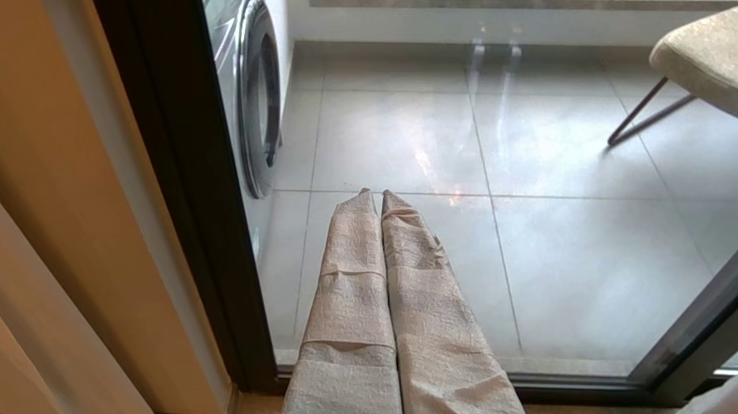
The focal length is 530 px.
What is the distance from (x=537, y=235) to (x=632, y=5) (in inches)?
39.08

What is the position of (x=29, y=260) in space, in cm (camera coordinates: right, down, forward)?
(-41.3, 6.5, 61.7)

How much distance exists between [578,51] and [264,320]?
1.669 m

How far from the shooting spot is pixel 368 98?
6.451ft

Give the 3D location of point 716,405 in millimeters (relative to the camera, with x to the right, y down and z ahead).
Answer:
(540, 310, 833)

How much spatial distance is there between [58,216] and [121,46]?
23.7 cm

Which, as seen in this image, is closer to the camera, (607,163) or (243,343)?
(243,343)

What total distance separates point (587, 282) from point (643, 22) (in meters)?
1.119

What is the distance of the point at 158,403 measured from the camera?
40.77 inches

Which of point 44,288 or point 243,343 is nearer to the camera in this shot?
point 44,288

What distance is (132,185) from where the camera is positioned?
65.5 cm

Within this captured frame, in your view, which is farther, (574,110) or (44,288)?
(574,110)

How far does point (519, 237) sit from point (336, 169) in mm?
595

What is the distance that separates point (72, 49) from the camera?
520 mm

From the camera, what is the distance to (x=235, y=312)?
0.963 m

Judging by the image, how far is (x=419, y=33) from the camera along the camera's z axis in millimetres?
2041

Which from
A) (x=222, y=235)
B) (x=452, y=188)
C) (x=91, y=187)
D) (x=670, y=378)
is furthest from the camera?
(x=452, y=188)

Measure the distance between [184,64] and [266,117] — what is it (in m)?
0.754

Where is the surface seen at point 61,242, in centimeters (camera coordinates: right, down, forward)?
(-41.3, 4.8, 68.5)

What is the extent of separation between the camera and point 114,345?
87.9 cm

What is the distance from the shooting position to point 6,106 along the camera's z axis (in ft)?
1.763

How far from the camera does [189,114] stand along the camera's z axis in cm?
65.9

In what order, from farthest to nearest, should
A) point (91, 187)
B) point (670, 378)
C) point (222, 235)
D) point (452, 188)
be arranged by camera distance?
point (452, 188), point (670, 378), point (222, 235), point (91, 187)
